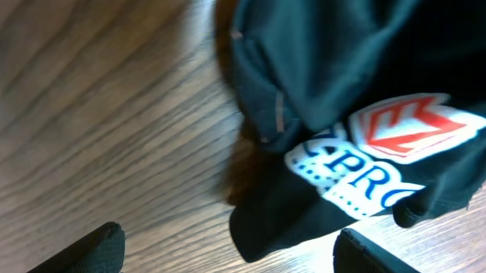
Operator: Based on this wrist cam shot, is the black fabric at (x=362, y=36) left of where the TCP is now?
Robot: no
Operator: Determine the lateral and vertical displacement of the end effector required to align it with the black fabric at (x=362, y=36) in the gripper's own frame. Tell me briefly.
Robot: Move the gripper 0.033 metres right and 0.061 metres up.
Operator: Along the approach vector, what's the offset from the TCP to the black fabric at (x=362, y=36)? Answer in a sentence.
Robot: The forward offset of the black fabric at (x=362, y=36) from the gripper's fingertips along the gripper's pointing direction is 0.006 metres.
